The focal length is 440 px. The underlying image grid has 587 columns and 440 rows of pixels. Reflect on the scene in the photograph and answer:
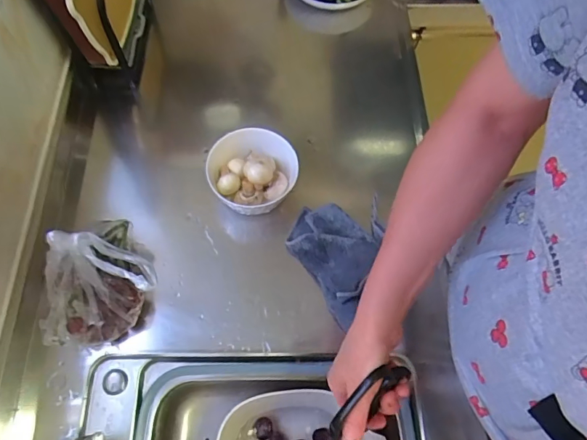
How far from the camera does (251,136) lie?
63.0 centimetres

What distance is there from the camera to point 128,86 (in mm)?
743

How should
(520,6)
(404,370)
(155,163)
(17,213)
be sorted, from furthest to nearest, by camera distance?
(155,163) → (17,213) → (404,370) → (520,6)

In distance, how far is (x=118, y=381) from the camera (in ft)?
1.820

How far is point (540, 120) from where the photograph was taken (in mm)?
398

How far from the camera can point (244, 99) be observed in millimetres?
1165

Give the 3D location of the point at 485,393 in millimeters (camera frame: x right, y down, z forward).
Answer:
(187, 169, 442)

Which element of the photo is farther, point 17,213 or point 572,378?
point 17,213

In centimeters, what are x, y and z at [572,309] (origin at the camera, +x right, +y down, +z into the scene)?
(16.7, 5.4, 27.4)

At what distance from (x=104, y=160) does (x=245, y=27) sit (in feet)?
1.456

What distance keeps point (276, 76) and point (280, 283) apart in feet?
2.328

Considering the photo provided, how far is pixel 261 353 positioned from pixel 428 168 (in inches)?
12.69

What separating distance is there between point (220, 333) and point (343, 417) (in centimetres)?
21.0

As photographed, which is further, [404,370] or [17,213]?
[17,213]

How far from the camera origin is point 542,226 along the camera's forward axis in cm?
30.0

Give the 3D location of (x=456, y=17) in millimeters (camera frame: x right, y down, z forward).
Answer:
(329, -412, 906)

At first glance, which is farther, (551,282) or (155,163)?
(155,163)

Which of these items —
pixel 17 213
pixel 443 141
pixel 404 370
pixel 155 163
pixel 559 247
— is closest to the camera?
pixel 559 247

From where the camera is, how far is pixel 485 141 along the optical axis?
40.3 cm

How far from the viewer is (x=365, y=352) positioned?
17.02 inches

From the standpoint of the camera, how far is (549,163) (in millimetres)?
291

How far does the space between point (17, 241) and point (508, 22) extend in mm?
598

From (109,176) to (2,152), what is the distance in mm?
369
